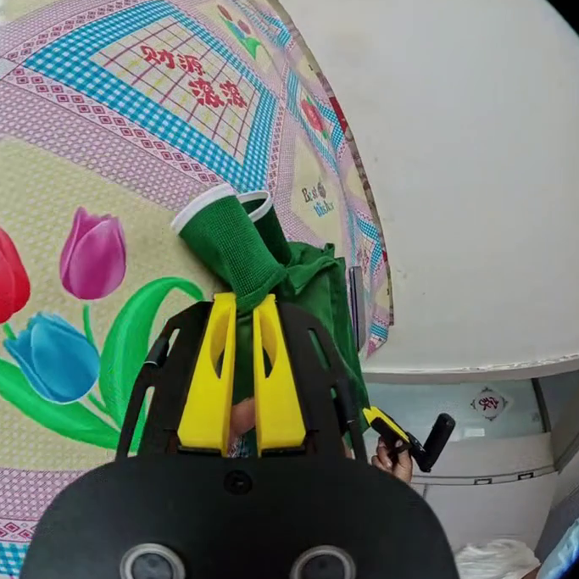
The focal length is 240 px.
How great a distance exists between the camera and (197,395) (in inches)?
2.72

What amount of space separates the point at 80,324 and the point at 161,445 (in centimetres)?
6.4

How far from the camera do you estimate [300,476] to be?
0.046 m

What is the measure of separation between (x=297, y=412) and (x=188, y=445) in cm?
3.5

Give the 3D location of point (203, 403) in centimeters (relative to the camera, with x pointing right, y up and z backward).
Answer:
(-2.6, -3.6, -6.7)

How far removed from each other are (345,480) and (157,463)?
0.151 ft

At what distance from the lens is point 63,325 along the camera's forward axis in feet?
0.219

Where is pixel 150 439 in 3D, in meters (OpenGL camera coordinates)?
(-0.038, -0.043, -0.052)

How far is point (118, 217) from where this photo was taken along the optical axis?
91 millimetres

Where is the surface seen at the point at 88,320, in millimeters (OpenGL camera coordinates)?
(-84, -13, -77)

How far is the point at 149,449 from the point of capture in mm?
49

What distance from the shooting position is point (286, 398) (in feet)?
0.240

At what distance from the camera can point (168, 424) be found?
0.190ft

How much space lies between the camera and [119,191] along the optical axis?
91 millimetres

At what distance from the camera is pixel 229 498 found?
39mm
